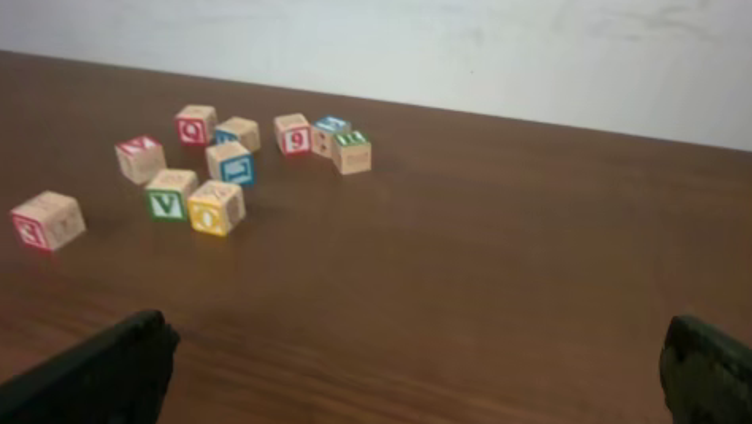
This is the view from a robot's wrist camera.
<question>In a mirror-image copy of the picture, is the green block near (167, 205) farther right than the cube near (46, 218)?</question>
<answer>no</answer>
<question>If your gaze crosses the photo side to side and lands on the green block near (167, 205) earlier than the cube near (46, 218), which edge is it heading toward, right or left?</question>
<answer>left</answer>
